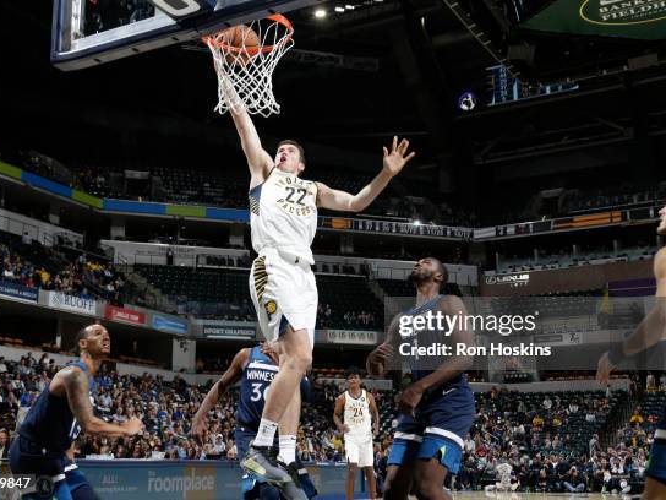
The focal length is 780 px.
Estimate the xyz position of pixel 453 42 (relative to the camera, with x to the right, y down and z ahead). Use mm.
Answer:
(5771, -9936, 37314)

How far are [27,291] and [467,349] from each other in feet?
78.7

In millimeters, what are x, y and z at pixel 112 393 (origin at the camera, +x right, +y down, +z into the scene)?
(-6344, 4130, 22171)

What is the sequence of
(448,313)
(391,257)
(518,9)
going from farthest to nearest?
(391,257)
(518,9)
(448,313)

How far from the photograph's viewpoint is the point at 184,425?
876 inches

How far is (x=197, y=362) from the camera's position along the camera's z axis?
36.9 m

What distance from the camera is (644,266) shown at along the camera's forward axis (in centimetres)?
3816

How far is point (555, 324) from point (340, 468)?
20.7 m

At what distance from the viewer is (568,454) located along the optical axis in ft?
91.9

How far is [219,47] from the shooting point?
269 inches

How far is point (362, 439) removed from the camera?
13.7 m

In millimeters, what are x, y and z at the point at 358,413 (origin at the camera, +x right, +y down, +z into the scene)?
(443, 2894, 13762)

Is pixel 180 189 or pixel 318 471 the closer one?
pixel 318 471

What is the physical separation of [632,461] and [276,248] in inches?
890

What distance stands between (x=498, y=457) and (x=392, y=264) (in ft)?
54.0

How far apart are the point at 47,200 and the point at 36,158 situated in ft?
6.65

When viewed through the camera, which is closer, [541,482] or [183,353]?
[541,482]

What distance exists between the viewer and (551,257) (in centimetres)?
4297

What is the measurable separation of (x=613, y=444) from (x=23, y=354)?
21805 millimetres

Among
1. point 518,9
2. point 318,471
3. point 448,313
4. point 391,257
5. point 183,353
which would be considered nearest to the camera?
point 448,313

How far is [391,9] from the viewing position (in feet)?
115

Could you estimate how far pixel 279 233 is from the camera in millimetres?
5392

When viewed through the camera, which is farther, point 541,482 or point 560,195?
point 560,195
